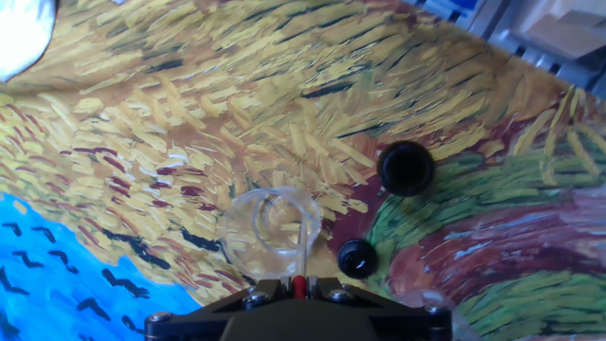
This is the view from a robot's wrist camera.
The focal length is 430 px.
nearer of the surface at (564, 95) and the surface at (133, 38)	the surface at (564, 95)
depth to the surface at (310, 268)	49.5 cm
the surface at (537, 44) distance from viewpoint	45.0 cm
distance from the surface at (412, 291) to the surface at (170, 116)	34.7 cm
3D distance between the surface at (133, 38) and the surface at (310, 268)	34.9 cm
